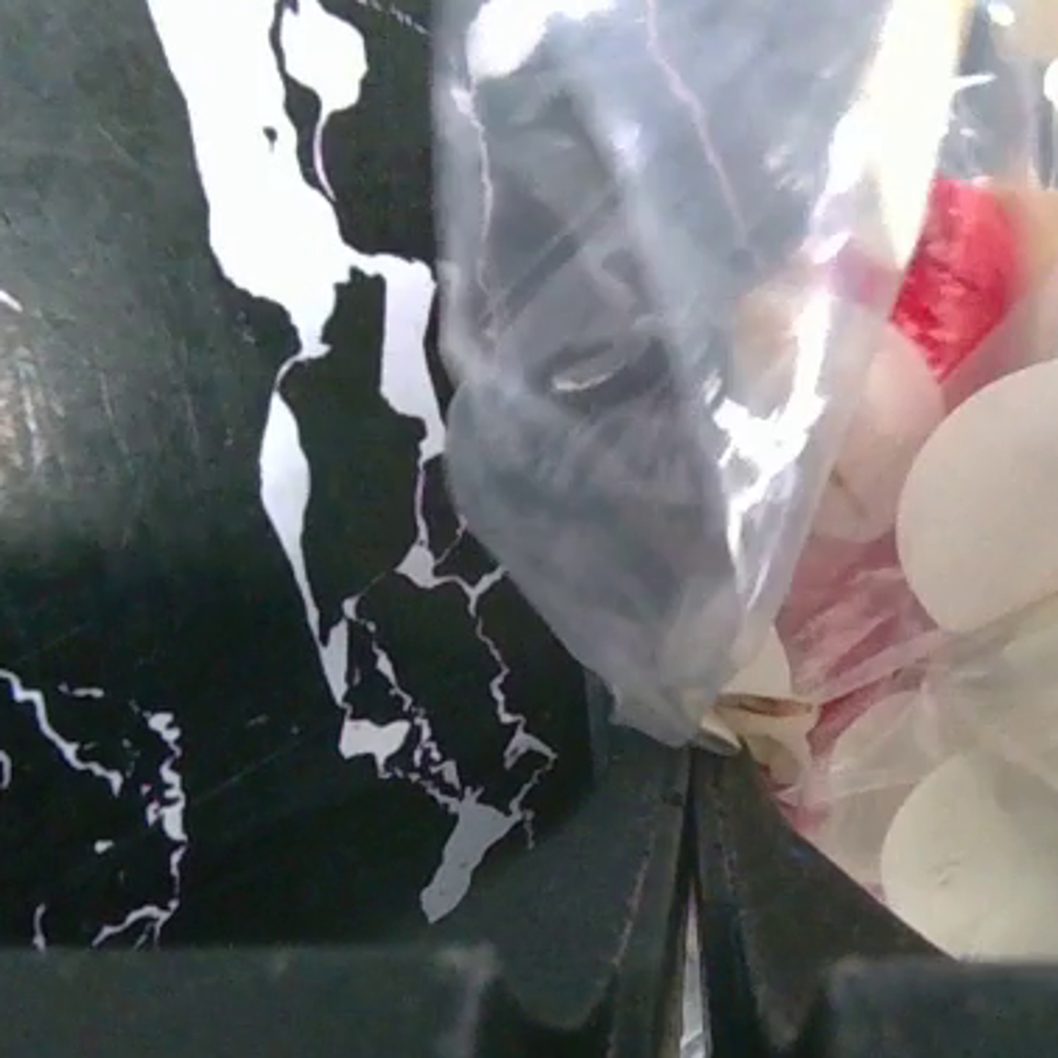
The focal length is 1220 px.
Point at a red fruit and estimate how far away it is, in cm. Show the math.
Position in the image: (958, 292)
Edge pixels: (933, 373), (990, 194)
Apparent span = sqrt((990 - 933)^2 + (373 - 194)^2) = 188 px
True span ≈ 1.7 cm
Distance from the camera = focal length * true span / apparent span = 1220 * 1.7 / 188 = 11.0 cm
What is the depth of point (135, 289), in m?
0.086
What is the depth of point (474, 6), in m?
0.102
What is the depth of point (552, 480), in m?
0.121
